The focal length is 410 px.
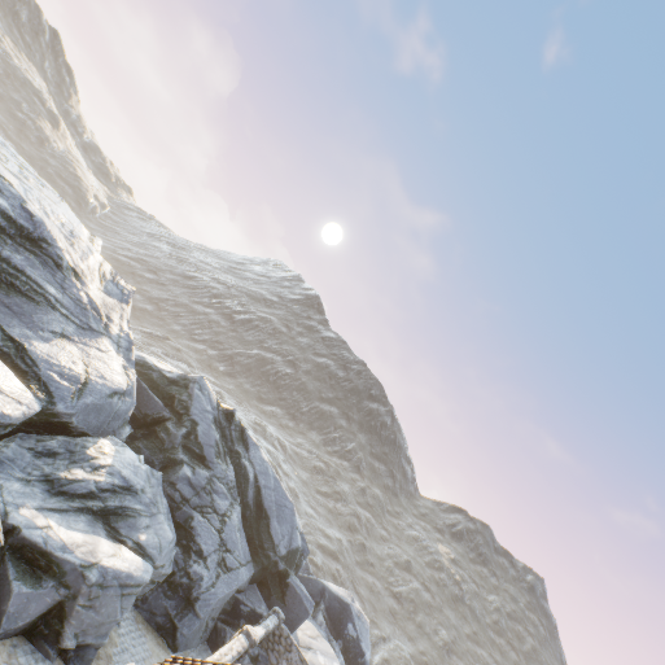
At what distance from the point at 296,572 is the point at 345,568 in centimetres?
2881

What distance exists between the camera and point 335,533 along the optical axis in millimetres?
57135

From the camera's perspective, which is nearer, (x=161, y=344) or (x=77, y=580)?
(x=77, y=580)

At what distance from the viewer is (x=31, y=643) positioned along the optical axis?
32.7 ft

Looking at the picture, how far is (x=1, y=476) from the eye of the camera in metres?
11.2

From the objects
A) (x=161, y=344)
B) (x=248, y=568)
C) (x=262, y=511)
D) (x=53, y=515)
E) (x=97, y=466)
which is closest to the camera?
(x=53, y=515)

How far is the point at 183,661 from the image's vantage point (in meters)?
8.70

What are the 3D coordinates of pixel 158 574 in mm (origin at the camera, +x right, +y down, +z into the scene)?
(-6220, 8694, 14192)

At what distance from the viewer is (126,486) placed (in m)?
14.3

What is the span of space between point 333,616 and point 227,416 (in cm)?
1571

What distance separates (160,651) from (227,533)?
521 centimetres

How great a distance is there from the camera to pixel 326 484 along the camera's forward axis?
71632 mm

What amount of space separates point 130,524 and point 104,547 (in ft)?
6.09

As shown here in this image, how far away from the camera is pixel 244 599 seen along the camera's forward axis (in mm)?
19565

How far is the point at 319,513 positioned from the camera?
60.2 meters

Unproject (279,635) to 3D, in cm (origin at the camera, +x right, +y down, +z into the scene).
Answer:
(-253, 1435, 1862)

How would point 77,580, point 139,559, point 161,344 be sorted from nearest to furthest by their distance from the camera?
point 77,580 < point 139,559 < point 161,344

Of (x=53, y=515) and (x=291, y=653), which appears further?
(x=291, y=653)

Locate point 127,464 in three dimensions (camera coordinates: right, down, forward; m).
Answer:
(-7.77, 5.05, 15.29)

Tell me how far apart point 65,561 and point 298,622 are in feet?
50.5

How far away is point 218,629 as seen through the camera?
18.3 metres

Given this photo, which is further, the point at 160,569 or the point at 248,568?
the point at 248,568

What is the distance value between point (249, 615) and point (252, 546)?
3128 millimetres
